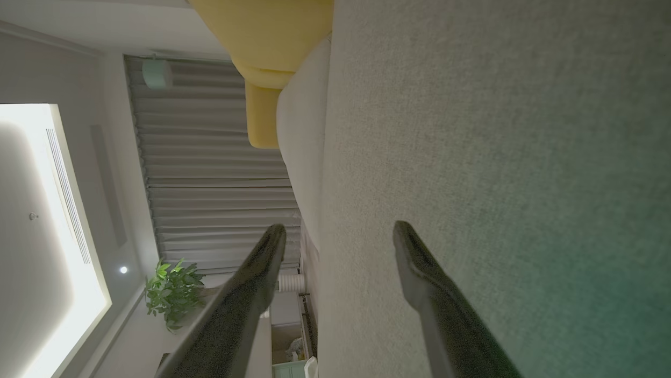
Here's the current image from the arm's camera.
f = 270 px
How much farther into the scene does point column 78, row 342 lie than point column 351, row 317? Use cm.
=> With point column 351, row 317 set to zero depth, point column 78, row 342 sits at 214.8 cm.
What's the camera depth reading for point column 536, row 253? Use cm.
=> The depth of point column 536, row 253 is 9.1 cm.
What's the range from the camera to point column 136, row 361? Use cm.
=> In camera coordinates, point column 136, row 361 has a depth of 253.1 cm.
I want to know how far point column 469, row 114 is from the camera. Use cm.
=> Measured from the camera, point column 469, row 114 is 11.8 cm away.
Which one is farther, camera-wise: point column 234, row 203 or point column 284, row 57?
=> In terms of distance to the camera, between point column 234, row 203 and point column 284, row 57 the larger belongs to point column 234, row 203.
